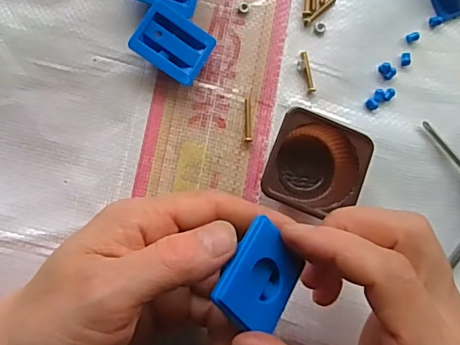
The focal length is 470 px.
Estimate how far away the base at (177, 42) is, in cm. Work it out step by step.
Edges: (141, 19), (205, 64)
True span ≈ 4.7 cm
Apparent span = sqrt((205 - 141)^2 + (64 - 19)^2) = 78 px
Depth = focal length * true span / apparent span = 470 * 4.7 / 78 = 28.3 cm
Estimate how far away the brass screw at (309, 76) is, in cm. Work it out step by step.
Edges: (301, 51), (312, 96)
True span ≈ 2.8 cm
Apparent span = sqrt((312 - 301)^2 + (96 - 51)^2) = 46 px
Depth = focal length * true span / apparent span = 470 * 2.8 / 46 = 28.6 cm
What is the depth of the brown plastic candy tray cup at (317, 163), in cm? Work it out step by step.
Edges: (271, 148), (362, 185)
True span ≈ 5.7 cm
Apparent span = sqrt((362 - 271)^2 + (185 - 148)^2) = 98 px
Depth = focal length * true span / apparent span = 470 * 5.7 / 98 = 27.3 cm
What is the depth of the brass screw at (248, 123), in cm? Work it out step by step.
Edges: (248, 98), (248, 143)
True span ≈ 2.8 cm
Apparent span = 143 - 98 = 45 px
Depth = focal length * true span / apparent span = 470 * 2.8 / 45 = 29.2 cm
